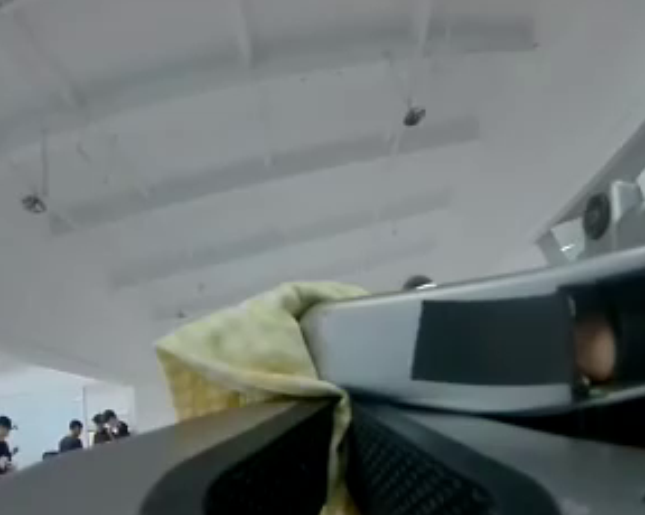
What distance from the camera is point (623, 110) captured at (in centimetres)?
211.9

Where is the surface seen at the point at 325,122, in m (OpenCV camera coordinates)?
(0.031, -1.400, 3.305)

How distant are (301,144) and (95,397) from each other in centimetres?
543.2

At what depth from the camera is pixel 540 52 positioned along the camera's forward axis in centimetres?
267.2

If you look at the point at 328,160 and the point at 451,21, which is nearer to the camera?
the point at 451,21

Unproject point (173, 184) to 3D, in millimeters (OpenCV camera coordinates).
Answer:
(-1663, -793, 3531)

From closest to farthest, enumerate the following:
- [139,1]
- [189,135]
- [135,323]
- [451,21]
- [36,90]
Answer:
[139,1], [36,90], [451,21], [189,135], [135,323]

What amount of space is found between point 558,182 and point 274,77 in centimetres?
312.9

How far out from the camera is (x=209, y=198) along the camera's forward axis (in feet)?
12.66

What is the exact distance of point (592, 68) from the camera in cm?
222.5

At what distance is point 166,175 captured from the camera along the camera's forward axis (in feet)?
11.12

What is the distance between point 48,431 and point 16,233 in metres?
3.61

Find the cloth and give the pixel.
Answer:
(229, 350)

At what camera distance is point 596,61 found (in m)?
2.15

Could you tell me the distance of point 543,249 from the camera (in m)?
3.91

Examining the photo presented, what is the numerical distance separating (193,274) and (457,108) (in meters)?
4.39

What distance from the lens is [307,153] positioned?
12.190 ft

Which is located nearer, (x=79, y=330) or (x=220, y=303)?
(x=79, y=330)
